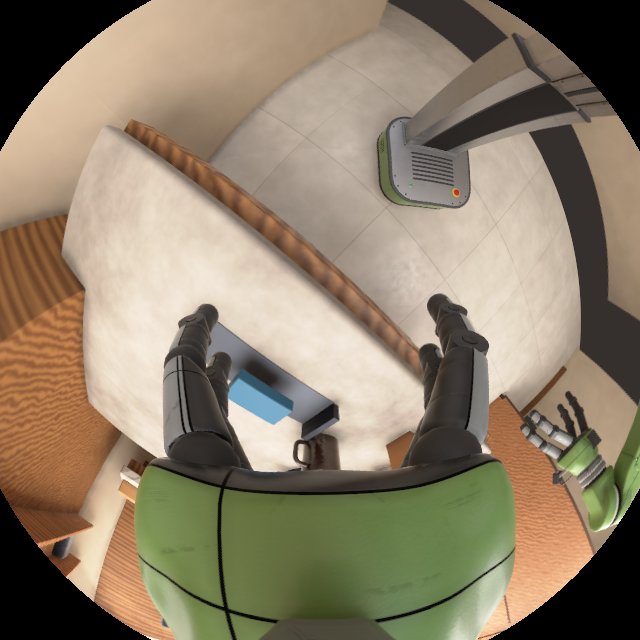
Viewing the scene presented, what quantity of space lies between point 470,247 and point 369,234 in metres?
0.714

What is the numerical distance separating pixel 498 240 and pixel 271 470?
1838 millimetres

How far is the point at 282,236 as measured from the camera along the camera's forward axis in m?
0.338

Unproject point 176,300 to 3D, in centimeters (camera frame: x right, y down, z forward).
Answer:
(-24.9, -3.4, 32.1)

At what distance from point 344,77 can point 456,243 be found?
4.140 feet

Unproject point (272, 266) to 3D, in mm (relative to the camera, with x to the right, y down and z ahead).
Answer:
(-68, -77, 301)

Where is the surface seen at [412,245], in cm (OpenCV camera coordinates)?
(54.8, -44.1, 116.0)

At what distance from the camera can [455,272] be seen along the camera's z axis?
122.2 cm

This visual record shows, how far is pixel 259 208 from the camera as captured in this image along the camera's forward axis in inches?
12.51

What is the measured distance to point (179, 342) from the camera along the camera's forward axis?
81 mm

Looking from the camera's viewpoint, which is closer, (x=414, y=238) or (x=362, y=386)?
(x=362, y=386)

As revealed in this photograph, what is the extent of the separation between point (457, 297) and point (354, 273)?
0.762m

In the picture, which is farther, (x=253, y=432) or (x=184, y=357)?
(x=253, y=432)

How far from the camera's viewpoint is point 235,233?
0.279m

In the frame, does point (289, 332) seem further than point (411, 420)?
No

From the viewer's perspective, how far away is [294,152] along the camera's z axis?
93.4 cm

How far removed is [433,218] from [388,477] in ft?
4.581

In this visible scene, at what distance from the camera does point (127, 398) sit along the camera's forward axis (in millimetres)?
450

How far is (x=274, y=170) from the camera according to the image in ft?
3.209

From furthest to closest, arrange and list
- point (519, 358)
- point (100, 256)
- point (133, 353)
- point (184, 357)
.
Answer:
point (519, 358) > point (133, 353) > point (100, 256) > point (184, 357)

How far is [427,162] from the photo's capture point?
74.2cm

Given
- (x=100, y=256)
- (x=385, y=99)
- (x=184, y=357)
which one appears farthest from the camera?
(x=385, y=99)

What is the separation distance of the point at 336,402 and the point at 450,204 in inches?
40.54
